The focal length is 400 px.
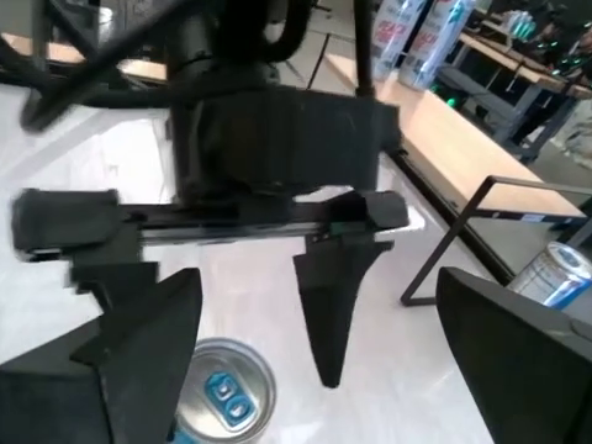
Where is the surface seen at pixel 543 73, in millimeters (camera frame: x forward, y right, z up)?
(3109, 1907, 1147)

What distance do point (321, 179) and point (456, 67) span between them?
13.617ft

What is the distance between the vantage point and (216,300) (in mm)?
378

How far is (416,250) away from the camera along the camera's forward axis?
56.3 cm

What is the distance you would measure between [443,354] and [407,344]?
0.042 m

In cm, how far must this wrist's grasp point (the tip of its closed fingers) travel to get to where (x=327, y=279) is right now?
9.3

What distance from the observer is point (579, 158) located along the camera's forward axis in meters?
3.852

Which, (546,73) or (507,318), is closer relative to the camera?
(507,318)

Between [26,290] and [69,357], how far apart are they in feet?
1.054

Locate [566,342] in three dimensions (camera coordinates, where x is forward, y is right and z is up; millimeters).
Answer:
(67, 45, -20)

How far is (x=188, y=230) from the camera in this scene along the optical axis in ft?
0.515

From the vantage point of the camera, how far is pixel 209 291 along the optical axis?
1.260 ft

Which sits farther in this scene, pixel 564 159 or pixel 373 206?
pixel 564 159

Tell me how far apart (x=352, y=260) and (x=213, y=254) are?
260 millimetres

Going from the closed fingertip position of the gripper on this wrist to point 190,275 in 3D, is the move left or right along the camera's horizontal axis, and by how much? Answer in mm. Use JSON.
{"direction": "left", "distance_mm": 34}

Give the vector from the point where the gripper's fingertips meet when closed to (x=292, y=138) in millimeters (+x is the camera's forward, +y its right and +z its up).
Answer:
(20, -9, 45)

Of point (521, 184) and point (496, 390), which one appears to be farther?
point (521, 184)

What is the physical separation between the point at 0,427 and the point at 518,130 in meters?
4.011

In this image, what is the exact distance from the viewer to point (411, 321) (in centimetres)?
45.0

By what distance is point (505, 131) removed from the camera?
3.356 meters

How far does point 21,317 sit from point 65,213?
0.244 meters

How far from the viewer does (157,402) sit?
0.251ft

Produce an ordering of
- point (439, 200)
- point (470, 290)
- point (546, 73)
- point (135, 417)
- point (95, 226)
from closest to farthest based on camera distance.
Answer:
1. point (135, 417)
2. point (470, 290)
3. point (95, 226)
4. point (439, 200)
5. point (546, 73)

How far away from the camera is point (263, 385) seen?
0.176 m

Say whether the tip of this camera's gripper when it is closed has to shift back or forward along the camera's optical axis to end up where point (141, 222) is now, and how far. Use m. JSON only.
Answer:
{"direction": "forward", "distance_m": 0.033}

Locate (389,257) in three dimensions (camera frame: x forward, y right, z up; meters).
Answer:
(0.530, 0.122, -0.046)

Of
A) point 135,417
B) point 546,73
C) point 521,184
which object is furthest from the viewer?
point 546,73
